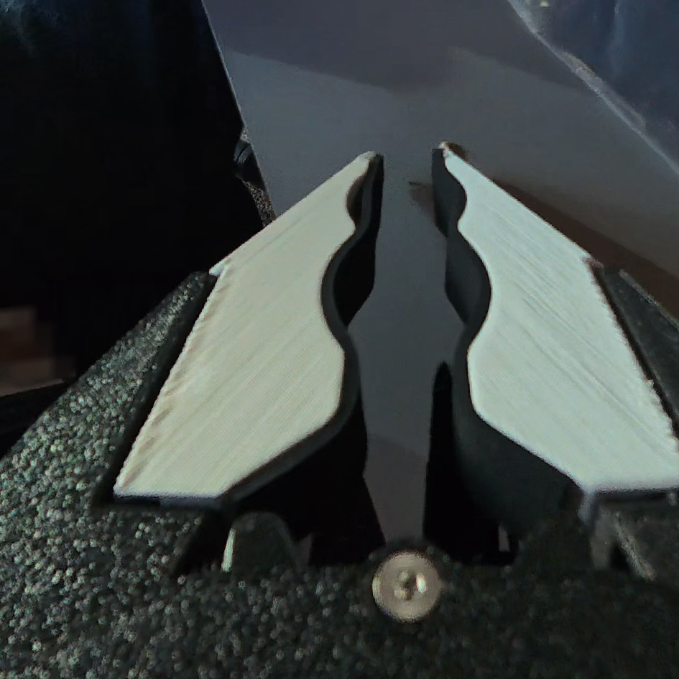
Question: distance camera the point at x=161, y=391
Measure in m.
Answer: Around 0.081 m

Question: Taking the point at x=666, y=388 as the reference, how far behind it is the point at x=552, y=40 in depth? Measure in m.
Answer: Around 0.070 m

Question: Kindly provide the distance between the point at x=92, y=609 and the point at x=84, y=164. Measure in m.
Answer: Around 0.280 m

Question: distance from camera to the point at x=92, y=609? Measure in m.
Answer: Around 0.063 m

